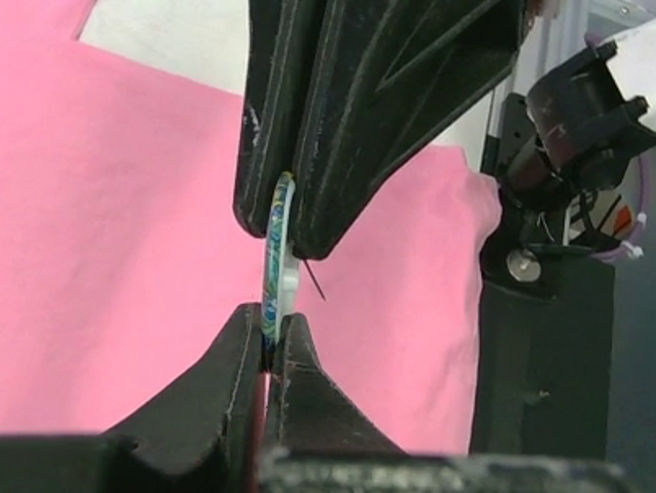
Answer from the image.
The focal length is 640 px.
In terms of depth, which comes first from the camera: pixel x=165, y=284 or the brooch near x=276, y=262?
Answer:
The brooch near x=276, y=262.
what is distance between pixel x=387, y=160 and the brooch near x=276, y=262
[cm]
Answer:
3.9 centimetres.
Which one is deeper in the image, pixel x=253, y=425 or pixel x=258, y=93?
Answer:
Pixel x=258, y=93.
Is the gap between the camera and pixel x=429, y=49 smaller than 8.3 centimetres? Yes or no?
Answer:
No.
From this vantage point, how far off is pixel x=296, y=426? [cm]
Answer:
8.2 centimetres.
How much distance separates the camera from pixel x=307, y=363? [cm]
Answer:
10.8 centimetres.
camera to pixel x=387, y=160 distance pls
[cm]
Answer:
14.9 centimetres.
